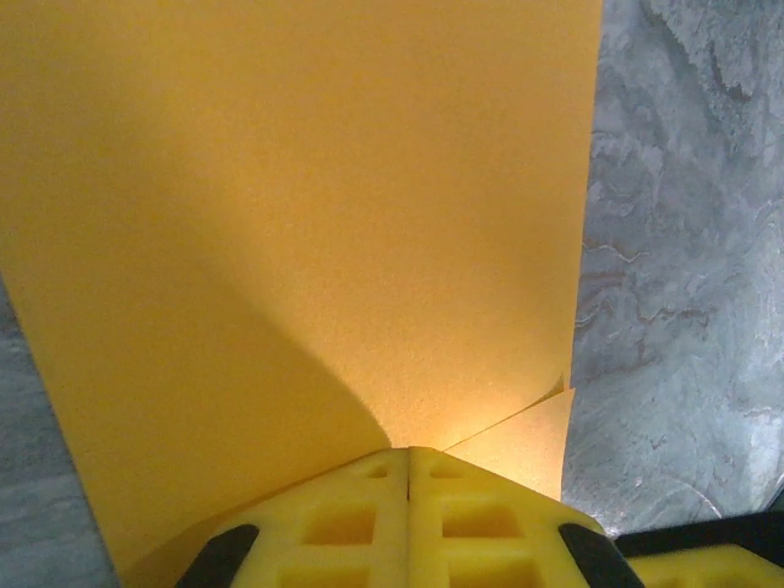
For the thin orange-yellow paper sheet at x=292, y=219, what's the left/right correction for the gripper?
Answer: 0.016 m left.
